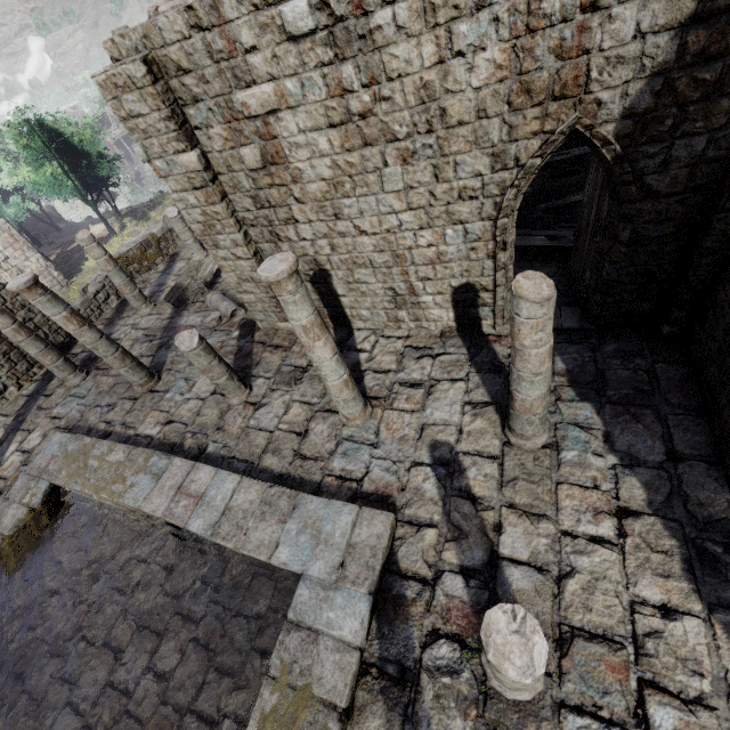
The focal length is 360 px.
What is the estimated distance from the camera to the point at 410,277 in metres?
8.35

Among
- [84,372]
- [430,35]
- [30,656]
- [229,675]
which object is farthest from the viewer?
[84,372]

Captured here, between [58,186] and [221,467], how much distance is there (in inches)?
1173

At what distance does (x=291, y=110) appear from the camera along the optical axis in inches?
251

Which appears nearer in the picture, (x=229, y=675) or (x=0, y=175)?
(x=229, y=675)

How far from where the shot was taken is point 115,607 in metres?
6.98

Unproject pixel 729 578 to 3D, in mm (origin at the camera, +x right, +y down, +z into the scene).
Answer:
(4672, 2742, 4680)

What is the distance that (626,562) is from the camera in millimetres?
5070

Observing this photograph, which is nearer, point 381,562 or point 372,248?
point 381,562

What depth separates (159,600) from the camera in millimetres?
6824

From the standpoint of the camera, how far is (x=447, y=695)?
184 inches

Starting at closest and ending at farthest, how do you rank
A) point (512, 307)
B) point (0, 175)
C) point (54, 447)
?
point (512, 307), point (54, 447), point (0, 175)

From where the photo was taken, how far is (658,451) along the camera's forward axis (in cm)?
589

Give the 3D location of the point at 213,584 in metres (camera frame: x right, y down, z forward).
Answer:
(-2.79, 4.06, 6.75)

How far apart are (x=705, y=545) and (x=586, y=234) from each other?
567 cm

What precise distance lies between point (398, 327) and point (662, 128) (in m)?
6.10

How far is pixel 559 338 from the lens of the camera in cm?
795

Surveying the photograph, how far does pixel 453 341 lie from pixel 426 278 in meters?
1.70

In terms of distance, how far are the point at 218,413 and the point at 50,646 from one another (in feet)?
17.1

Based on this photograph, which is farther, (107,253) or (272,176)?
(107,253)

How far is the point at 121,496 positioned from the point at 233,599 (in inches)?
140

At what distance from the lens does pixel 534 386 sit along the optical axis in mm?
5301

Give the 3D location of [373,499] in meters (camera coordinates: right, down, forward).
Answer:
(0.16, 2.46, 6.70)
